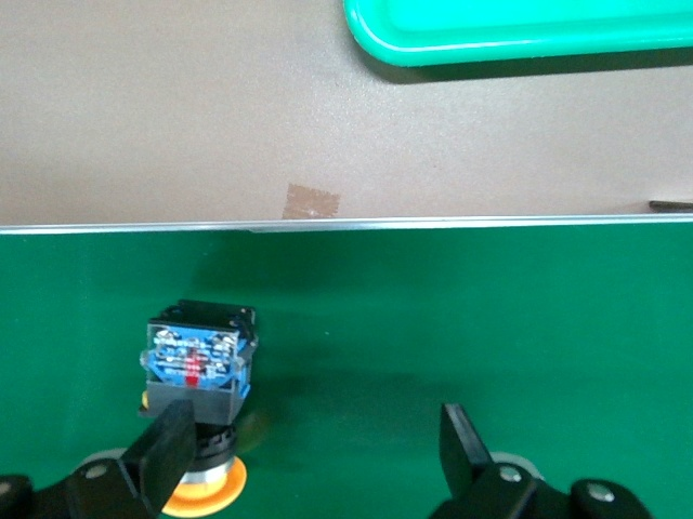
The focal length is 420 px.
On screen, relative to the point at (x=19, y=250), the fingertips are lower.
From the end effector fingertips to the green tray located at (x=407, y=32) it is 184 millimeters.
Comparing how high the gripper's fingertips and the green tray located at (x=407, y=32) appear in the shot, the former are lower.
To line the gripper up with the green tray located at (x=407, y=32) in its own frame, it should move 41 millimeters to the right and 168 millimeters up.
